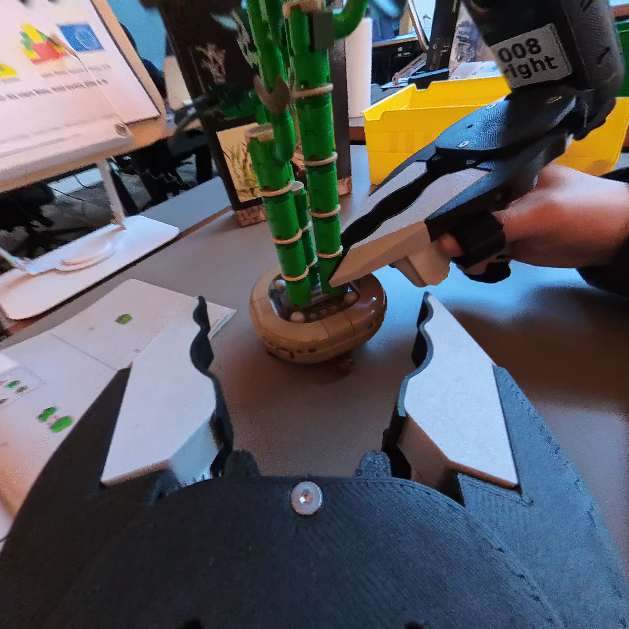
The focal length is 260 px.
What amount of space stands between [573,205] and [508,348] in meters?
0.10

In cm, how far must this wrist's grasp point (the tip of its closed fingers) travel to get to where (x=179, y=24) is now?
31.5

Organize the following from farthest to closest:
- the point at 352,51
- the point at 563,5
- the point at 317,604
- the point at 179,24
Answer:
the point at 352,51, the point at 179,24, the point at 563,5, the point at 317,604

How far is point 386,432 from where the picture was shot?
0.16 meters

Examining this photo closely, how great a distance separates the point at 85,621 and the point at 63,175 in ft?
5.93

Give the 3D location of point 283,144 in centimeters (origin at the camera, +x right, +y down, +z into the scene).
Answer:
(-1.3, -7.0, 10.9)

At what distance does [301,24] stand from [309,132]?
33 mm

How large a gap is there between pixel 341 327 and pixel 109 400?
0.387 ft

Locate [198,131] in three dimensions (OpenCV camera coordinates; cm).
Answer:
(-68.3, -107.5, 154.8)

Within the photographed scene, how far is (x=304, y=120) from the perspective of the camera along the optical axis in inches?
4.54

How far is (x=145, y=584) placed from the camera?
0.133 ft

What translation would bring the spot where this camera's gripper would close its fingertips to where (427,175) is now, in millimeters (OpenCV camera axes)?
(74, -76, 18)

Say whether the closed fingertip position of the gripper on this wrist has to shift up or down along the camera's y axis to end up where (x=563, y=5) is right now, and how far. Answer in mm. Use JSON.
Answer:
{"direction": "up", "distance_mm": 121}

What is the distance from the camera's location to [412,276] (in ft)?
0.58

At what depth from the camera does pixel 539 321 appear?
21.0 centimetres

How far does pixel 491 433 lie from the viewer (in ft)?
0.21

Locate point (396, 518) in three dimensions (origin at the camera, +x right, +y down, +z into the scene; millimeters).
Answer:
(15, 37, 47)

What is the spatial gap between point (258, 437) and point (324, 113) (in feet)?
0.60

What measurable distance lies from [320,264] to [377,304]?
0.04 meters

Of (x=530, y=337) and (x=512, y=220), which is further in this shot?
(x=530, y=337)

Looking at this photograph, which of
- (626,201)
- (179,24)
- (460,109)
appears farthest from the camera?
(460,109)

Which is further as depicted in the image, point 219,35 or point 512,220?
point 219,35

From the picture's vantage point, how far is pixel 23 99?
25.3 cm

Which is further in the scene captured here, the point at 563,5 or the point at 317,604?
the point at 563,5

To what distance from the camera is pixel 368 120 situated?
373 millimetres

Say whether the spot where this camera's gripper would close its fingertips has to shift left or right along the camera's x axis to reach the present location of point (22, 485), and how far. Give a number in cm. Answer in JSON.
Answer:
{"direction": "left", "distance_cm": 17.7}

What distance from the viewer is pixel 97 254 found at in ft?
1.23
